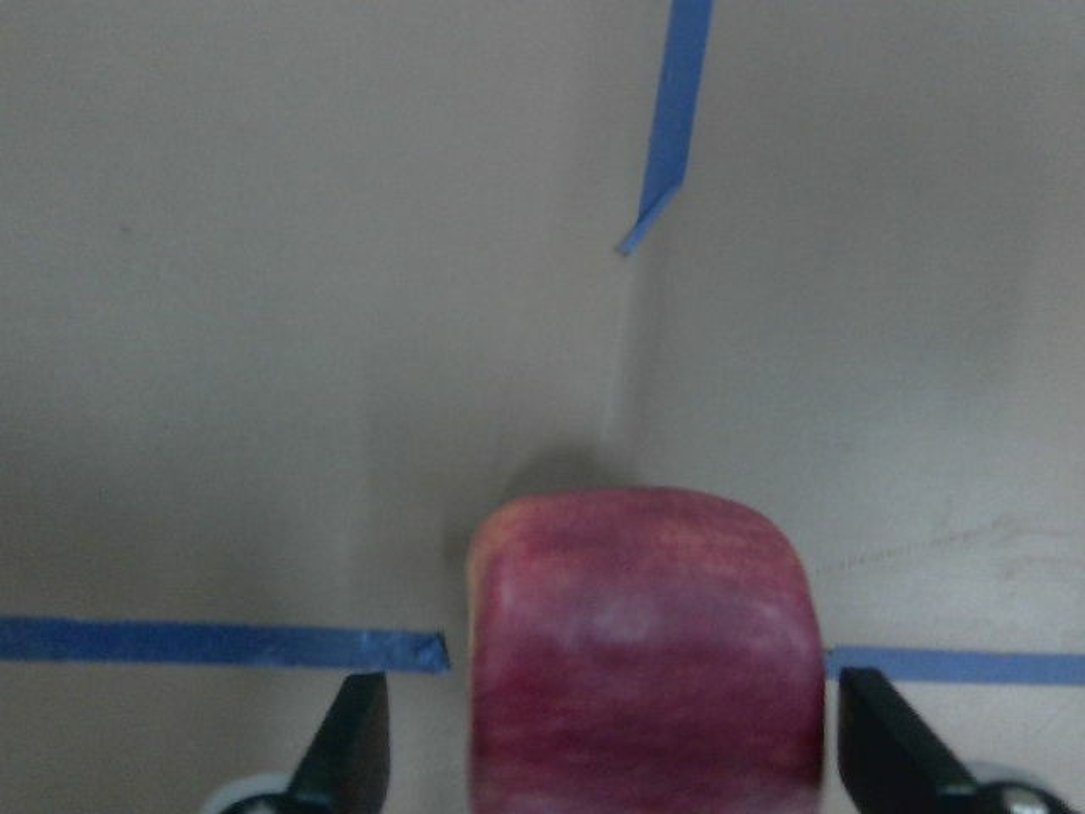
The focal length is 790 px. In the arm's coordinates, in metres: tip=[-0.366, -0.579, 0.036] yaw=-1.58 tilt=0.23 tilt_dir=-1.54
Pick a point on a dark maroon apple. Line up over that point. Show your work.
Dark maroon apple: pixel (650, 674)
Where the gripper would land: (608, 692)
Offset right in the picture ≈ 0.002 m
Offset up in the picture ≈ 0.011 m
Picture right, in the arm's axes = (cos(yaw), sin(yaw)) = (cos(-1.58), sin(-1.58)) = (-0.009, -1.000)
Picture up, in the arm's axes = (-sin(yaw), cos(yaw)) = (1.000, -0.009)
Move = offset right × picture right + offset up × picture up = 0.002 × (-0.009, -1.000) + 0.011 × (1.000, -0.009) = (0.011, -0.002) m
Target = tip + move = (-0.366, -0.579) + (0.011, -0.002) = (-0.355, -0.581) m
Length of the move = √(0.011² + (-0.002)²) = 0.011 m
Lined up before moving (within 0.02 m)? 0.011 < 0.02, so yes
